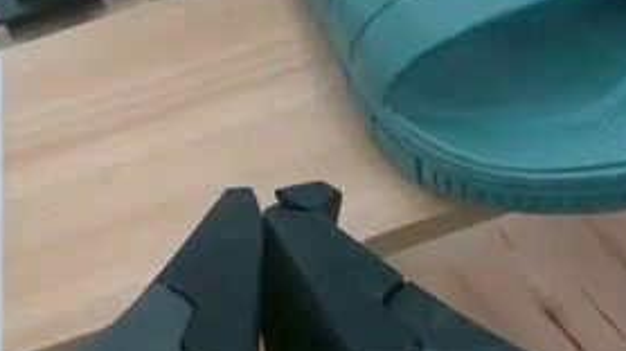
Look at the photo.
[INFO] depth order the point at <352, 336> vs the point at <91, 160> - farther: The point at <91, 160>
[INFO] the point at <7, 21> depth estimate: 64 cm
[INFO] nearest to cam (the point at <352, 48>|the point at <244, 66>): The point at <352, 48>
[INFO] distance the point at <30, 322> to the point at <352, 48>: 14 cm
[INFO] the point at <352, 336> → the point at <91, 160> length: 23 cm
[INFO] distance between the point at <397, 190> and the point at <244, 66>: 10 cm
